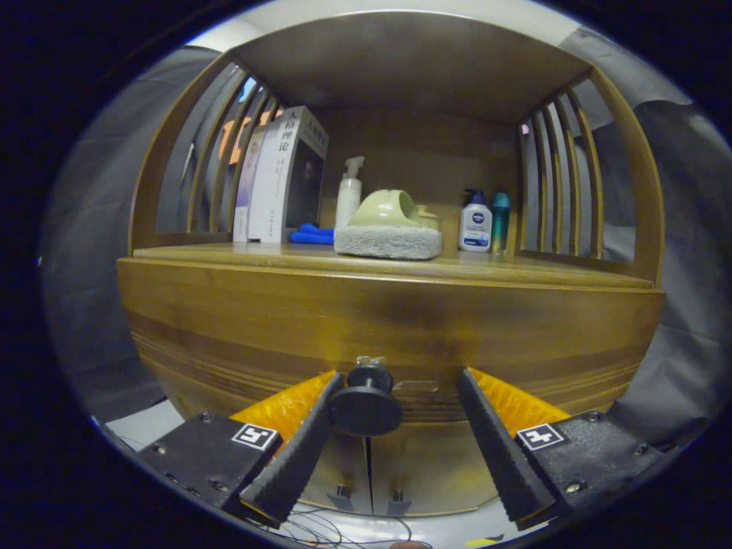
<question>I want to know how far the point at column 582, row 300 is from the camera.</question>
<answer>11.7 cm.</answer>
<question>I want to know how far the point at column 611, row 306 is from the camera.</question>
<answer>11.3 cm.</answer>
<question>I want to know how far the blue cloth at pixel column 311, row 235 is from the camera.</question>
<answer>34.4 cm.</answer>
<question>I want to know how far the sponge at pixel column 387, row 242 is from the camera.</question>
<answer>15.3 cm.</answer>
<question>I want to know how far the green dish at pixel column 387, row 207 is from the camera.</question>
<answer>16.7 cm.</answer>
